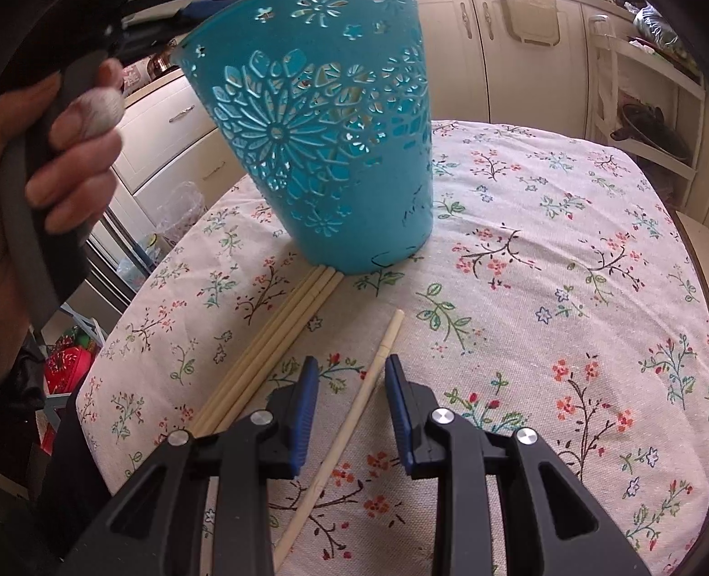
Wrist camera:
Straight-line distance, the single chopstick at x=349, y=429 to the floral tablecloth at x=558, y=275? Roughly 14 cm
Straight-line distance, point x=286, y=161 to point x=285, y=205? Roughly 3 cm
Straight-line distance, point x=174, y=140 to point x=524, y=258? Roughly 129 cm
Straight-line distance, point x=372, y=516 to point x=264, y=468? Roughly 6 cm
